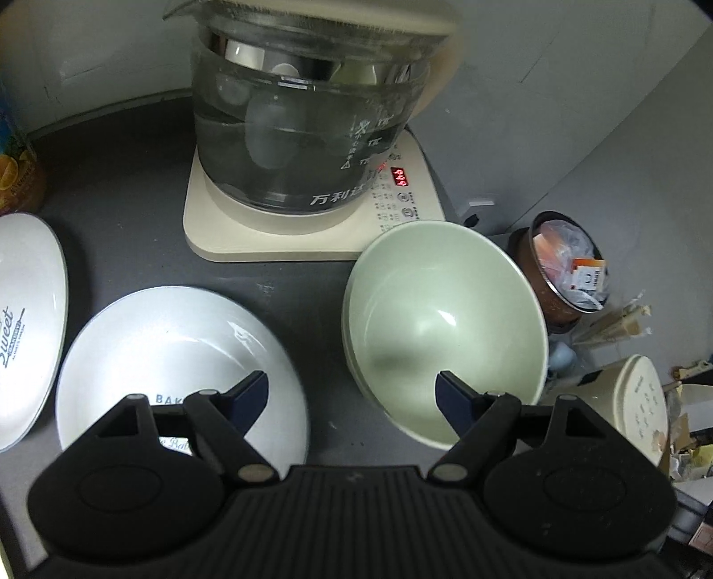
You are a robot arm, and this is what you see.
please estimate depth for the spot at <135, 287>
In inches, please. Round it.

8 in

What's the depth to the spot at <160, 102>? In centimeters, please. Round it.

24 cm

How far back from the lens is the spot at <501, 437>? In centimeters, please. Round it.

7 cm

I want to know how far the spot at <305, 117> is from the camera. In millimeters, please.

144 mm

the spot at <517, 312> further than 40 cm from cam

no

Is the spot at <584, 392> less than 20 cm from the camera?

no

